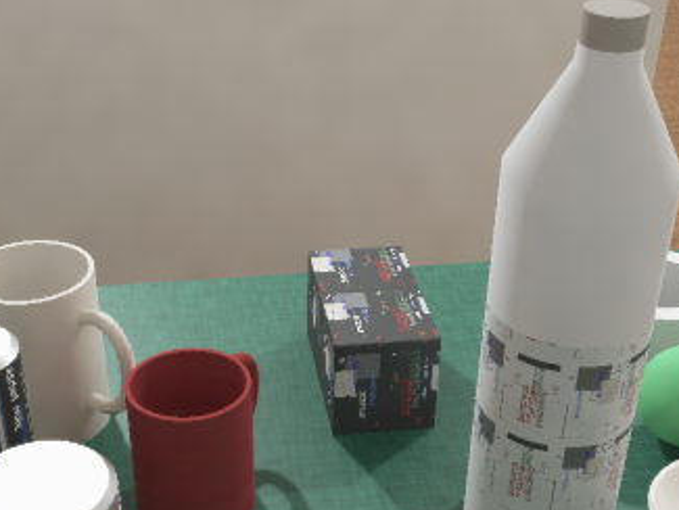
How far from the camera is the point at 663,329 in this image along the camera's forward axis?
2.585 feet

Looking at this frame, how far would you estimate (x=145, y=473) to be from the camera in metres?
0.632

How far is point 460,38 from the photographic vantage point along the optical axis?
119.0 centimetres

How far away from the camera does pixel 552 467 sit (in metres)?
0.592

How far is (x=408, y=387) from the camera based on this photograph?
0.726 m

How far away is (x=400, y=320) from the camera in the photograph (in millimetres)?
729

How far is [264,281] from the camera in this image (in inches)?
36.08
